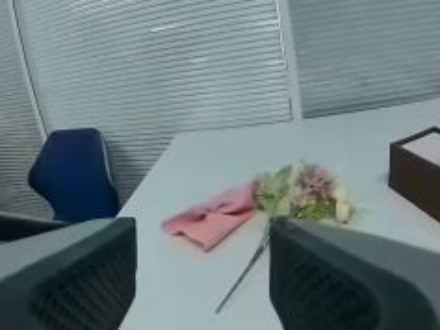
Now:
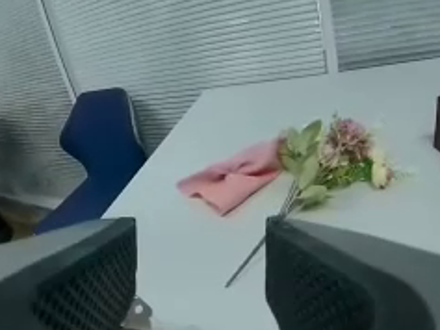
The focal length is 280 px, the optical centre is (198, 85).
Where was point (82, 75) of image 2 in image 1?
[53, 112]
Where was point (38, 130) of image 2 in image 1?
[1, 165]
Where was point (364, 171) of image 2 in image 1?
[329, 209]
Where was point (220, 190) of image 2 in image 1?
[201, 228]
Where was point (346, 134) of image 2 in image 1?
[313, 177]
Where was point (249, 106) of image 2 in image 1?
[221, 147]
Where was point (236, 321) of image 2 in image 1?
out of view
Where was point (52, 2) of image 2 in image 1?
[27, 36]
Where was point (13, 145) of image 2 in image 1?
out of view
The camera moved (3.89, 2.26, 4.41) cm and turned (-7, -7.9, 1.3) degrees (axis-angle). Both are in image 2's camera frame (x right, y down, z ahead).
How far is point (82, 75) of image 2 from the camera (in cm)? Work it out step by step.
Same point in image 1: (53, 112)
Lens distortion: too large to triangulate
Depth by eye: about 117.3 cm
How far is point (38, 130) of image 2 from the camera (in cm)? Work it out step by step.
Same point in image 1: (1, 165)
Lens distortion: too large to triangulate
Depth by eye: about 144.6 cm
